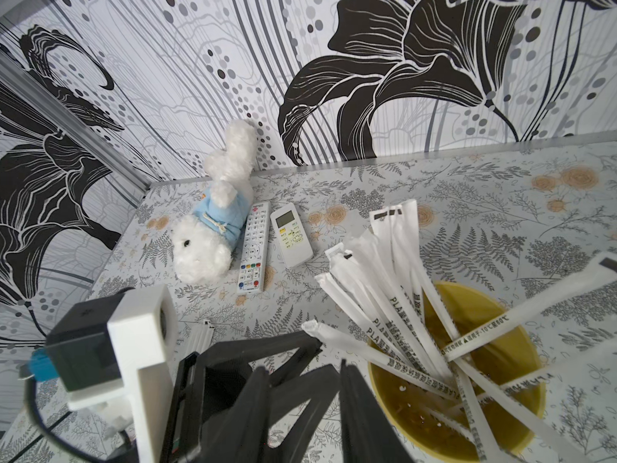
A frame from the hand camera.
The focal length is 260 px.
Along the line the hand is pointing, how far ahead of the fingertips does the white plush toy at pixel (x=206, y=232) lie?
345 mm

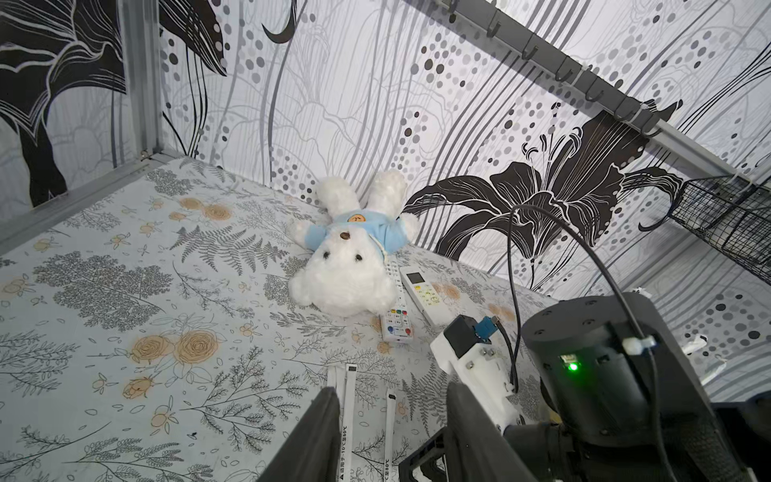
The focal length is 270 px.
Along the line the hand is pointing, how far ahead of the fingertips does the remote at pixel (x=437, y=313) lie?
316 mm

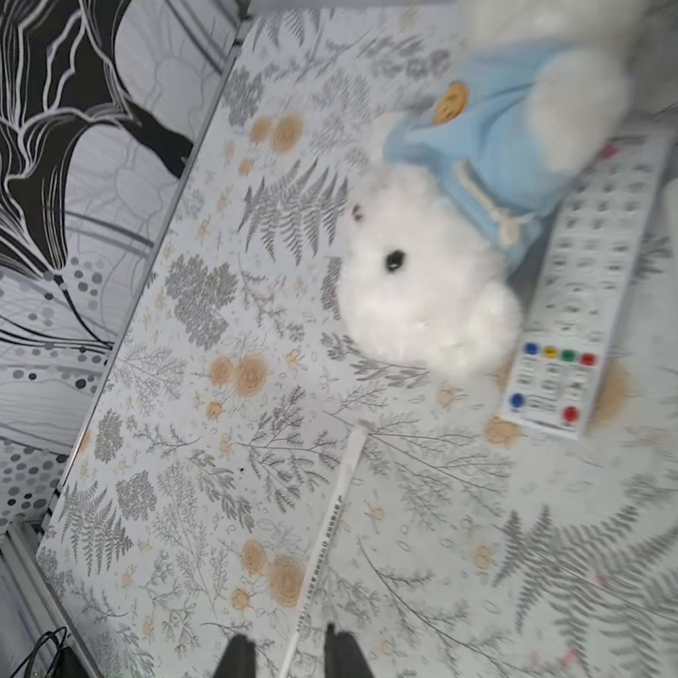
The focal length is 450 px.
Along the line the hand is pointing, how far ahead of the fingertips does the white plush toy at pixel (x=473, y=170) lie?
216 mm

